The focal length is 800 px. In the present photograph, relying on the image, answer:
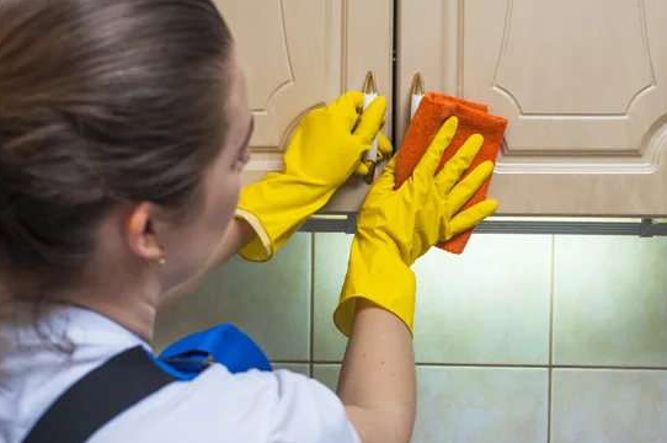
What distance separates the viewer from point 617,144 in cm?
95

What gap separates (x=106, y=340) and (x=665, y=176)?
69cm

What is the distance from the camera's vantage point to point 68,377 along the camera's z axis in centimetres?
52

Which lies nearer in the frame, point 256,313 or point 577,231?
point 577,231

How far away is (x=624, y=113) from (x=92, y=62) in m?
0.67

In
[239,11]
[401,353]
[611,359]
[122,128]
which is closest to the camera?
[122,128]

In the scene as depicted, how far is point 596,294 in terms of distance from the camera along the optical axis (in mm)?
1286

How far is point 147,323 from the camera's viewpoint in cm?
59

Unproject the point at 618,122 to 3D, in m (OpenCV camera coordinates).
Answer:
(0.34, -0.12, 0.95)

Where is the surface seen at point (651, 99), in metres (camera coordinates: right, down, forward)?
(0.38, -0.15, 0.95)

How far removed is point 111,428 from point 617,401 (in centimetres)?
99

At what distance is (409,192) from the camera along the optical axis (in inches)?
37.1

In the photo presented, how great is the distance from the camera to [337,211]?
99cm

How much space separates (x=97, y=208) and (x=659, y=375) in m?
1.05

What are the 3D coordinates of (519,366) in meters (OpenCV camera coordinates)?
(0.30, 0.24, 1.29)

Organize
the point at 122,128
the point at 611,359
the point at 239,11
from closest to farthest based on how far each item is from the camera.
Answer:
the point at 122,128, the point at 239,11, the point at 611,359

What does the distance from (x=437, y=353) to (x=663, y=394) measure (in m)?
0.37

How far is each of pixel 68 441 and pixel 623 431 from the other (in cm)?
103

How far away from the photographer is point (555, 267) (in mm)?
1285

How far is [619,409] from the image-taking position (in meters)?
1.29

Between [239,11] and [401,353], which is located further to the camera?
[239,11]

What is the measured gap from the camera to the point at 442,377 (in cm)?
130

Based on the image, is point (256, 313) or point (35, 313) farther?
point (256, 313)
